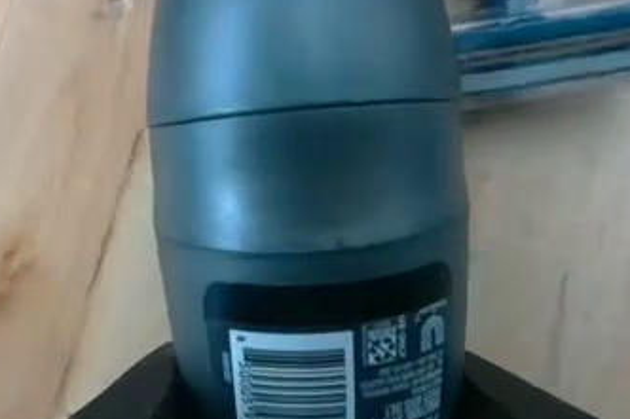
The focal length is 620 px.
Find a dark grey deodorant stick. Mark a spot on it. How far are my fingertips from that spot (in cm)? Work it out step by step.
Where the fingertips would meet: at (314, 371), depth ≈ 11.0 cm
Dark grey deodorant stick: at (310, 277), depth ≈ 7.1 cm
Ahead = object depth - fingertip depth = 7.1 - 11.0 = -3.9 cm
Right of the fingertips ≈ -0.4 cm
Down from the fingertips ≈ -1.7 cm
Straight-line distance = √(ahead² + right² + down²) = √((-3.9)² + (-0.4)² + (-1.7)²) = 4.3 cm
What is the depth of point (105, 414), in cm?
7.7
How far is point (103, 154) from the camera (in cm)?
11.4
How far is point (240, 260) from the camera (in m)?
0.07
